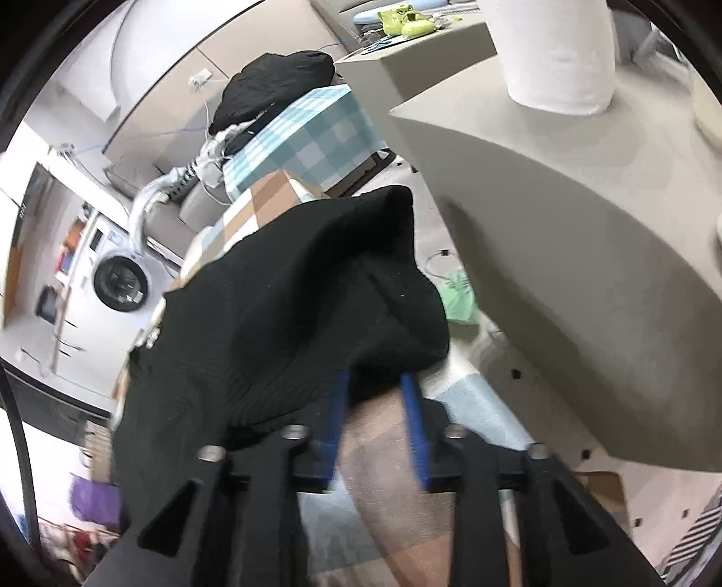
Comparing the point at (534, 314) and the point at (366, 77), the more distant object is the point at (366, 77).
The distance of the point at (241, 467) from the point at (222, 213) is about 168.4 centimetres.
Seen from the camera, the point at (481, 208) lies at a depth of 19.5 centimetres.
Comparing the point at (222, 213) and the point at (154, 405), the more distant object is the point at (222, 213).
